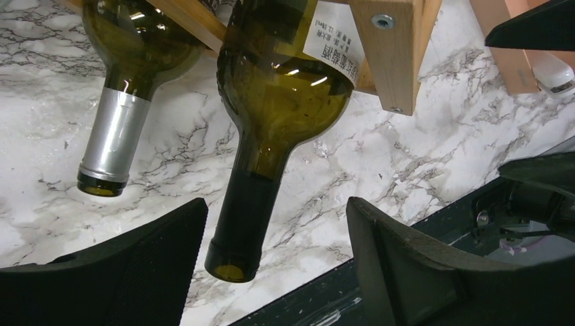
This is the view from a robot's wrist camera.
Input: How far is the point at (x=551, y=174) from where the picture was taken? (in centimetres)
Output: Around 14.7cm
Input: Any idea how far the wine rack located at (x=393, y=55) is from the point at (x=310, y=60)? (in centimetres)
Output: Around 3.8cm
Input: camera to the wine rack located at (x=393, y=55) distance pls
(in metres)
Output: Around 0.112m
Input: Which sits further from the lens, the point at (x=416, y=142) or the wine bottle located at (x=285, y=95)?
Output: The point at (x=416, y=142)
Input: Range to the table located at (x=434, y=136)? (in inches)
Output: Around 16.4in
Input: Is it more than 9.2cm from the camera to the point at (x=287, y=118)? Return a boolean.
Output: True
